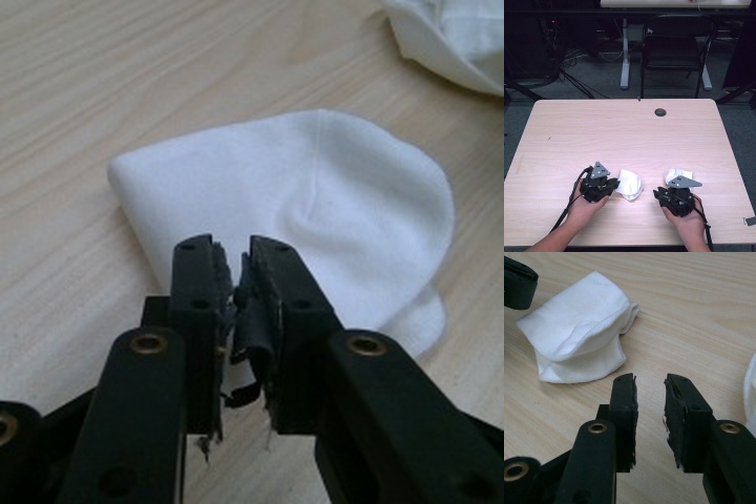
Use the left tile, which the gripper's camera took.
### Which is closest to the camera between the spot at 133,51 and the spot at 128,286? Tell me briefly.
The spot at 128,286 is the nearer one.

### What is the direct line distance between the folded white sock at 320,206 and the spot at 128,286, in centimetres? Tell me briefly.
approx 6.4 centimetres

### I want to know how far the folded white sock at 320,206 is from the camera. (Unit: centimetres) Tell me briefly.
The camera is 14.6 centimetres from the folded white sock at 320,206.

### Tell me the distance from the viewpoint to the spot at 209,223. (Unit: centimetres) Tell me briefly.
13.0 centimetres, roughly.

